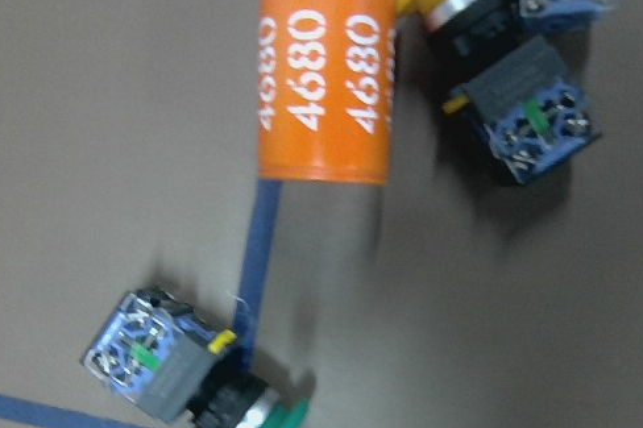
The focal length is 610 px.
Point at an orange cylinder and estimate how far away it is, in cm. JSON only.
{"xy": [326, 29], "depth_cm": 19.0}
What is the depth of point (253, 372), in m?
0.251
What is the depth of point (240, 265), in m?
0.246
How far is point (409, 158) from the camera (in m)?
0.239
